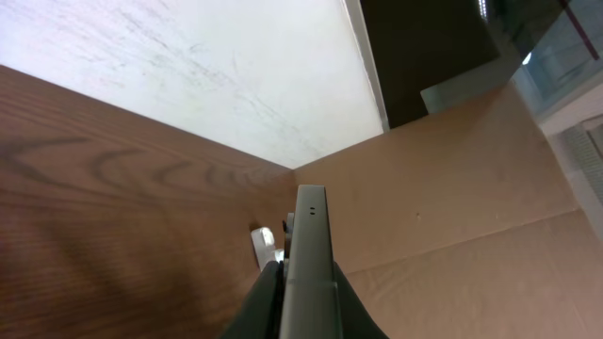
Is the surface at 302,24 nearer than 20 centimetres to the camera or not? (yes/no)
no

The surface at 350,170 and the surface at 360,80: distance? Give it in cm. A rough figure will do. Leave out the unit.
48

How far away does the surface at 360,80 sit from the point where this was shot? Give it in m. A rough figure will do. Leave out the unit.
0.62

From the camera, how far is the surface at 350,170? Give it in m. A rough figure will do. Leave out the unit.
1.06

